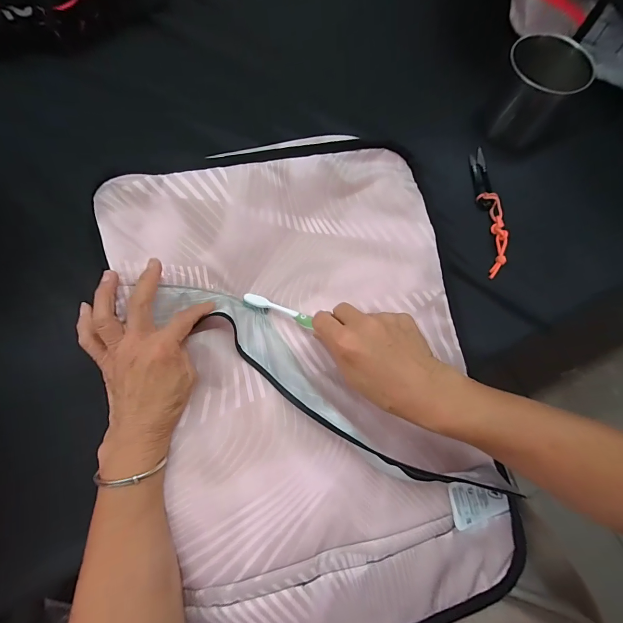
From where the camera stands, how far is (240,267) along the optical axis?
0.382m

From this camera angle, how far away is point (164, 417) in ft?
0.982

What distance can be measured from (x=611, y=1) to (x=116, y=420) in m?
0.778

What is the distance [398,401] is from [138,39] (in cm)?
66.5

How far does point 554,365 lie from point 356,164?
1145 millimetres

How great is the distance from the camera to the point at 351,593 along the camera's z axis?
0.297m

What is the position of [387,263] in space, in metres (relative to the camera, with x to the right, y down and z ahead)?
(0.084, -0.053, 0.373)

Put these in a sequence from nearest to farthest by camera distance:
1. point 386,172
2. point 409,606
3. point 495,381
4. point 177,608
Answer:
point 177,608, point 409,606, point 386,172, point 495,381

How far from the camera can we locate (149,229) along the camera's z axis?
1.155 feet

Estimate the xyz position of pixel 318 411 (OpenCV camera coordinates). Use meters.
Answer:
(0.007, 0.094, 0.316)

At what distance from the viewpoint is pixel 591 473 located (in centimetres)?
25.6

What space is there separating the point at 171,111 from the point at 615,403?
1495 mm

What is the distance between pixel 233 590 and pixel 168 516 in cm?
8.4

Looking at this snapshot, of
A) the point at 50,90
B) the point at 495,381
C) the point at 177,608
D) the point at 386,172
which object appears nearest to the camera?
the point at 177,608

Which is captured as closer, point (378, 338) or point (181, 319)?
point (378, 338)

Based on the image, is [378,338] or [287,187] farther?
[287,187]

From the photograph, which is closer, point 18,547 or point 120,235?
point 120,235

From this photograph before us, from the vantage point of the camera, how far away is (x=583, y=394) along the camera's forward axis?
3.719 feet

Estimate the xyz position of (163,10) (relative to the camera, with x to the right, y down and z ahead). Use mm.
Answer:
(-239, -487, 543)

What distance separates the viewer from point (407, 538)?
0.310 meters

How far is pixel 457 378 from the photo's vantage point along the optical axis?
0.277m

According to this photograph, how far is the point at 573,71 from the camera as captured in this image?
421mm

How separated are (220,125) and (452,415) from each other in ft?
1.697
